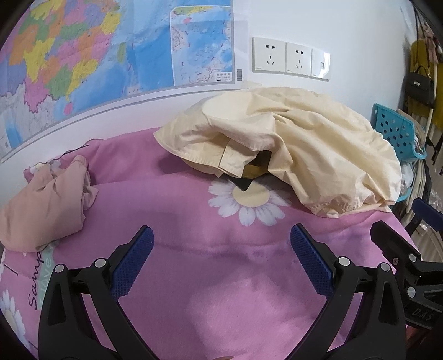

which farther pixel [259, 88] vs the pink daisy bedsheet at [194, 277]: pixel [259, 88]
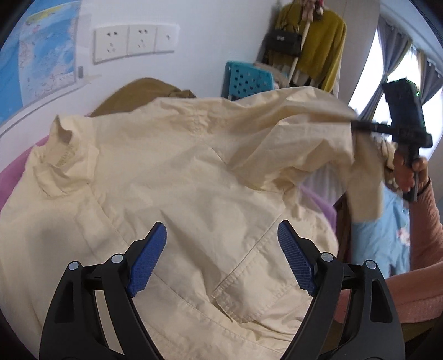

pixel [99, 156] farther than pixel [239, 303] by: 77 mm
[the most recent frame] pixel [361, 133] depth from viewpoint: 173 mm
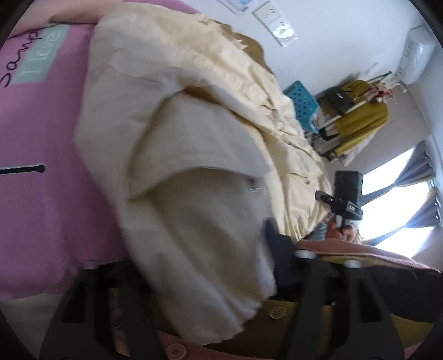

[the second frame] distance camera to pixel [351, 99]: 1422 mm
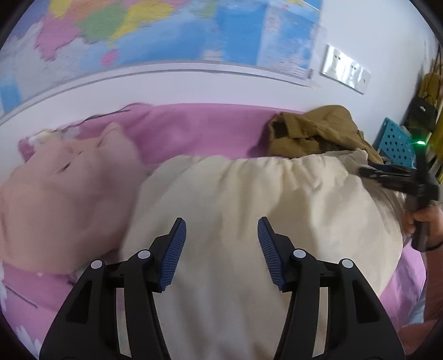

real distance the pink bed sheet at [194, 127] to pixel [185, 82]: 92 mm
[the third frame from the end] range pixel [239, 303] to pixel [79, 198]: 264 mm
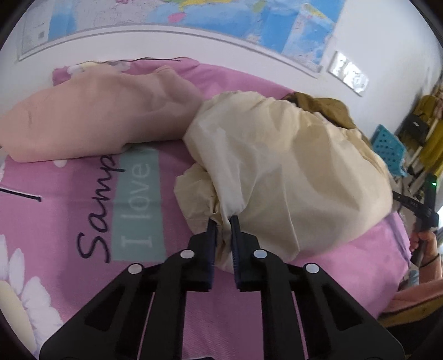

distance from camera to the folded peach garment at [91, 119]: 138 mm
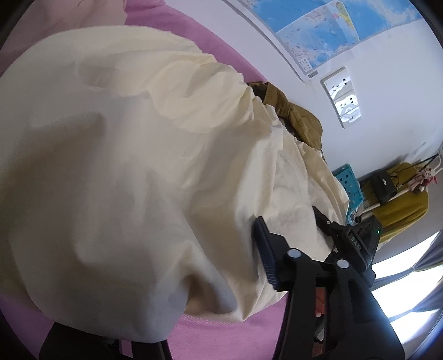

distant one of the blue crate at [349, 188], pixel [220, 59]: the blue crate at [349, 188]
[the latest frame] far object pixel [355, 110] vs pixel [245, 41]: pixel [355, 110]
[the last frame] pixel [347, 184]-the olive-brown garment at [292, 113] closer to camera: the olive-brown garment at [292, 113]
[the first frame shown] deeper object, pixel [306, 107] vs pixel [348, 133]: pixel [306, 107]
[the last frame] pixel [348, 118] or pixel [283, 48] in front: pixel [283, 48]
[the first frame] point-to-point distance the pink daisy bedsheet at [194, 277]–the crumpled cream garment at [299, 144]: 227 mm
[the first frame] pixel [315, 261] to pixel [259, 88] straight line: 394 mm
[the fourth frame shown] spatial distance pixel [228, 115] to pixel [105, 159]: 243 mm
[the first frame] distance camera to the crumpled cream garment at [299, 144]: 227 mm
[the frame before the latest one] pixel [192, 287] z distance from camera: 65 mm
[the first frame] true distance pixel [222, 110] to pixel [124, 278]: 215 mm
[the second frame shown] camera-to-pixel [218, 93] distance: 740 mm
